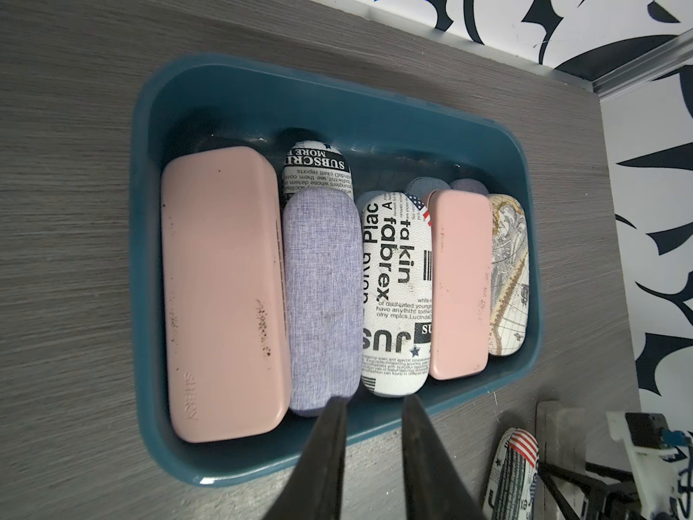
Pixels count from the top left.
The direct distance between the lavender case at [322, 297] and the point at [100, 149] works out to 0.191 metres.
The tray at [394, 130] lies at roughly 0.278 metres from the camera.
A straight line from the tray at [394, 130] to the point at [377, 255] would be 0.126 metres long.
